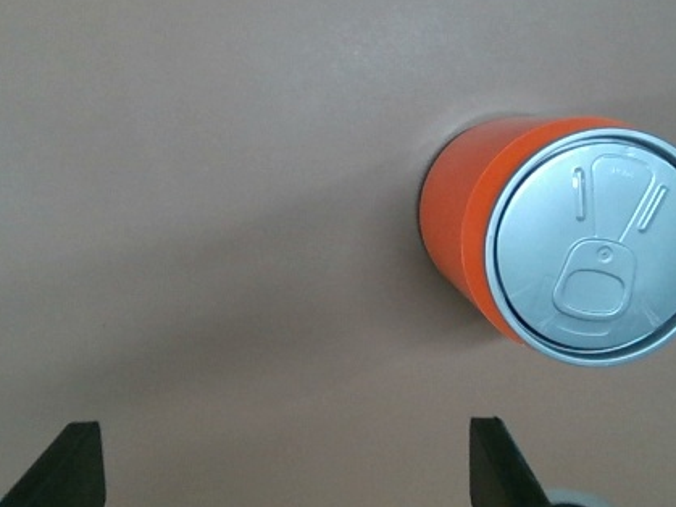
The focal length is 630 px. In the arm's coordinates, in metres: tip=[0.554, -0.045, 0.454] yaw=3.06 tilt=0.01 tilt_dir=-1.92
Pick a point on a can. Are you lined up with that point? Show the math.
Can: pixel (567, 247)
Going straight down, the gripper lands at: (312, 210)
Gap right in the image ≈ 0.177 m
Gap up in the image ≈ -0.004 m
Image right, in the arm's axes = (cos(yaw), sin(yaw)) = (cos(3.06), sin(3.06)) = (-0.997, 0.082)
Image up, in the arm's axes = (-sin(yaw), cos(yaw)) = (-0.082, -0.997)
Move = gap right × image right + gap up × image up = 0.177 × (-0.997, 0.082) + (-0.004) × (-0.082, -0.997) = (-0.176, 0.019) m
Target = tip + move = (0.554, -0.045) + (-0.176, 0.019) = (0.378, -0.026) m
Distance to move = √((-0.176)² + 0.019²) = 0.177 m
Lined up (within 0.02 m)? 0.177 ≥ 0.02, so no
